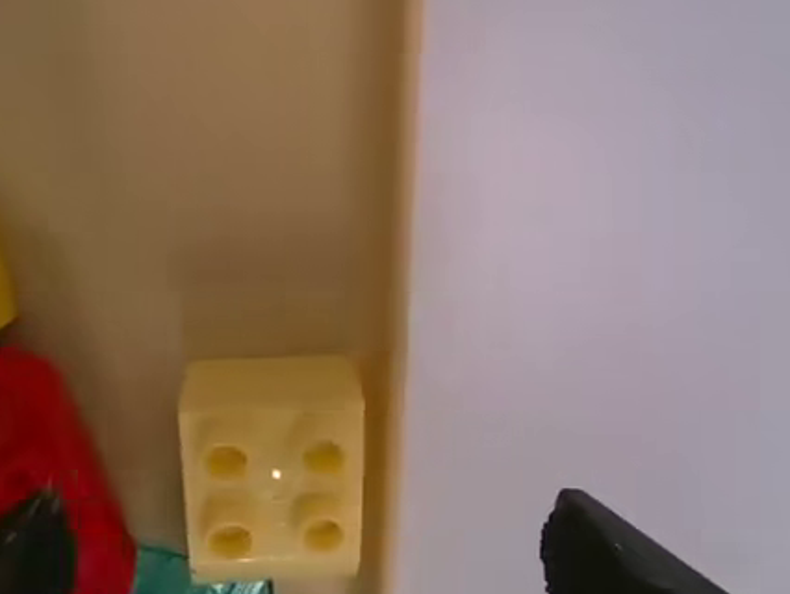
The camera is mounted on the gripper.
the small yellow four-stud block at (271, 468) z-depth (millimetres): 129
the small yellow four-stud block at (271, 468) width (millimetres): 32
